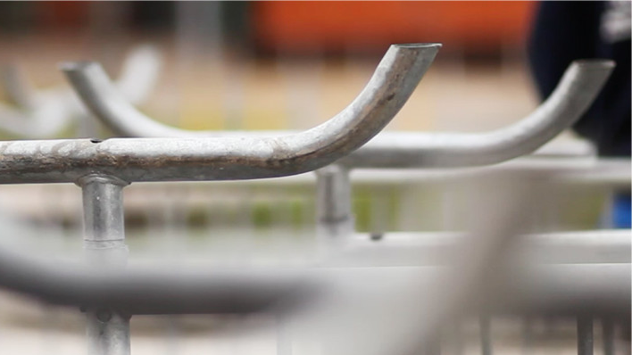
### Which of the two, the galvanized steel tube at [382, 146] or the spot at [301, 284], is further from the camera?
the galvanized steel tube at [382, 146]

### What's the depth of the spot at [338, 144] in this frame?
123.0 cm

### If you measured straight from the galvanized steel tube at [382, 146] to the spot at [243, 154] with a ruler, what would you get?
47.0 cm

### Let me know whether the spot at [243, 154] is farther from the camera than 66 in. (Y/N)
N

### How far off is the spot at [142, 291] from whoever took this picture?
109.8 cm

